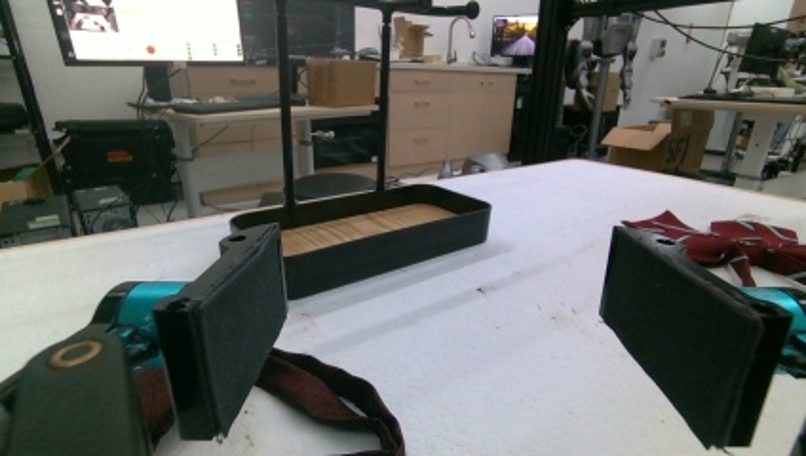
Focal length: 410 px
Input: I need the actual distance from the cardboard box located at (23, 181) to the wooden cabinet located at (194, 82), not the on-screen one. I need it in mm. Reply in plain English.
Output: Close to 886 millimeters.
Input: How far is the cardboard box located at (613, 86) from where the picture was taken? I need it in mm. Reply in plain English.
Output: I'd estimate 3593 millimeters.
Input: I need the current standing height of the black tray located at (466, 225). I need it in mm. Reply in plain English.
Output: I'd say 29 millimeters.
